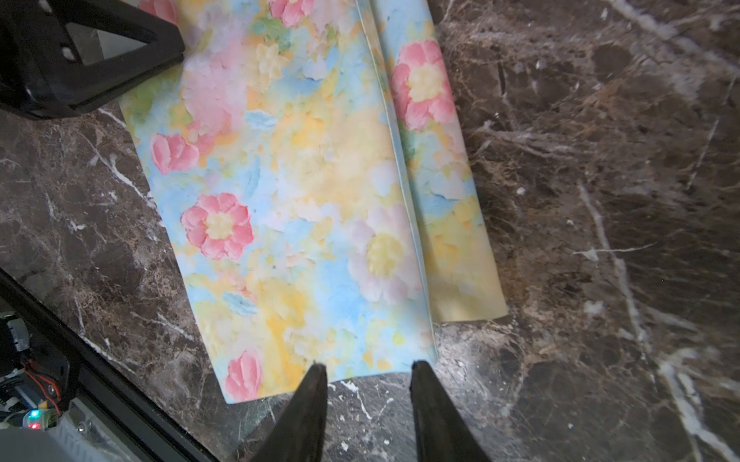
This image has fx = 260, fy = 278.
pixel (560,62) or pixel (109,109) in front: pixel (560,62)
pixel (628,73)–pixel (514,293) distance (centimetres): 11.8
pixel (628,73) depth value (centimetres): 12.7
